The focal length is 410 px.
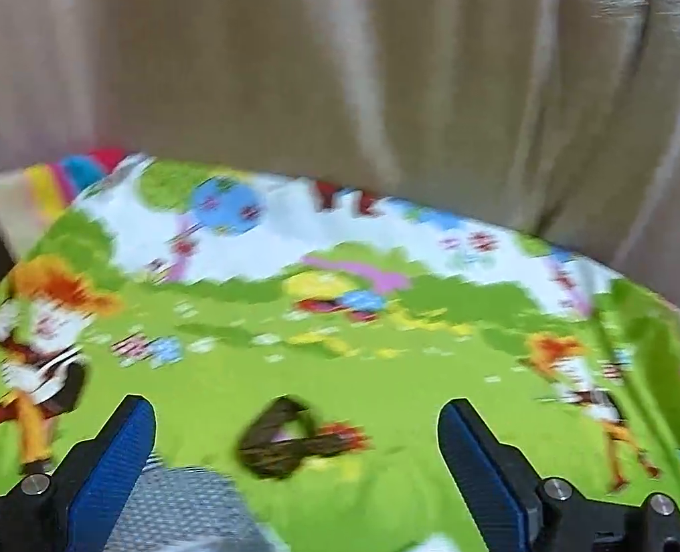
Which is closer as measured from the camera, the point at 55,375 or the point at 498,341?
the point at 55,375

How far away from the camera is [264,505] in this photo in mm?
249

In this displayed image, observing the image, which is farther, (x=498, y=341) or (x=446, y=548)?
(x=498, y=341)

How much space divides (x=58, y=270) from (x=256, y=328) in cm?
22.1

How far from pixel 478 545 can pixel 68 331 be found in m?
0.400

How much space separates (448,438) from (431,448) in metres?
0.245

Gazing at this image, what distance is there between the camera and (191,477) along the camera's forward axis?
18.5cm

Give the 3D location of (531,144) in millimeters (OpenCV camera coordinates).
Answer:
(283, -192, 537)

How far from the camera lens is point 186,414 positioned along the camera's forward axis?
0.294 metres

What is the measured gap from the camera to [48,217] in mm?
366

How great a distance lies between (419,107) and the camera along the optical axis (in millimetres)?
495

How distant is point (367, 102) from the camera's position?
19.09 inches

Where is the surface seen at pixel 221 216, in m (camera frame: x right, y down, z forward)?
(-0.161, -0.082, 0.547)

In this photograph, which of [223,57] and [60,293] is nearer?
[60,293]

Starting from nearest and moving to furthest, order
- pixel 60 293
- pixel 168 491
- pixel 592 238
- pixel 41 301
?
pixel 168 491
pixel 41 301
pixel 60 293
pixel 592 238

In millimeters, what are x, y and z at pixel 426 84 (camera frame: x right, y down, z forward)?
(113, -238, 471)

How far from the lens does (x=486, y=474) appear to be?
0.084 meters

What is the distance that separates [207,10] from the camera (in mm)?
374

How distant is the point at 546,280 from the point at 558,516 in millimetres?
641

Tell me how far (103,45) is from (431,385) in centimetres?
54.0

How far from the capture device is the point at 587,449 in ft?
1.171

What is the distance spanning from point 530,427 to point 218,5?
21.92 inches

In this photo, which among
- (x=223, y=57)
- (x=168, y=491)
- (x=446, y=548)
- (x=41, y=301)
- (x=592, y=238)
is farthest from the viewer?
(x=592, y=238)
